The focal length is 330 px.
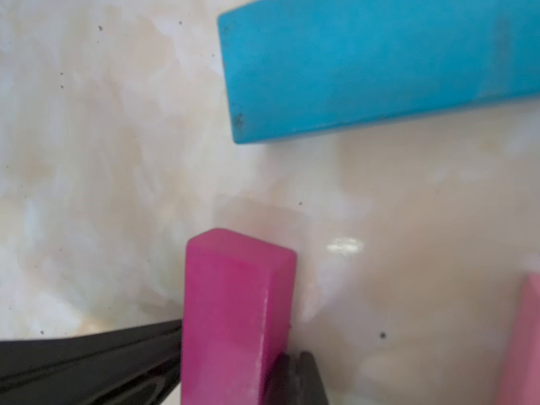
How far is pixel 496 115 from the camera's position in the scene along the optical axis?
6.3cm

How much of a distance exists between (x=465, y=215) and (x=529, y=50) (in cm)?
3.3

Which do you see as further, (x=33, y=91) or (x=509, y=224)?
(x=33, y=91)

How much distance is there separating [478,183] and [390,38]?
0.114 ft

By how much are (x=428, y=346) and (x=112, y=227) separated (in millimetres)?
116

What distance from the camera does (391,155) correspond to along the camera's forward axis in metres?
0.075

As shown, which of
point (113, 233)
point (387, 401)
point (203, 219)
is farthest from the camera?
point (113, 233)

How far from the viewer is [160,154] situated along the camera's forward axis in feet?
0.376

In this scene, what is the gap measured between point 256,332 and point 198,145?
5.6 cm

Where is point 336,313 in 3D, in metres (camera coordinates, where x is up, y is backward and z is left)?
(-0.028, -0.089, -0.019)

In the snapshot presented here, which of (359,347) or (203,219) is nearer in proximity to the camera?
(359,347)

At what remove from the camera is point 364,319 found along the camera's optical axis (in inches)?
3.35

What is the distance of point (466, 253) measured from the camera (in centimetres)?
7.0

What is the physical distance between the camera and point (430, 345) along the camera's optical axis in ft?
0.255

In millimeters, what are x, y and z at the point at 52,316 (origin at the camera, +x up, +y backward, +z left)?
(-49, -165, 100)

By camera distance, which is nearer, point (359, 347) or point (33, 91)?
point (359, 347)

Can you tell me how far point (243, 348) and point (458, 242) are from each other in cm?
5.7

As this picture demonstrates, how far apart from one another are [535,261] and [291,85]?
6.2cm

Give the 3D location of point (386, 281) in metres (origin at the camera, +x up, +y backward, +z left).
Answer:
(-0.019, -0.081, -0.030)

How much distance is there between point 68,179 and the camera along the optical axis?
14.3cm

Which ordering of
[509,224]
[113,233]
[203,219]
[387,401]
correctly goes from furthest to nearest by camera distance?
[113,233]
[203,219]
[387,401]
[509,224]

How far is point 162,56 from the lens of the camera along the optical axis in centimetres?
10.8

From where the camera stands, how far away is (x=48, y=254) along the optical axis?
0.159m
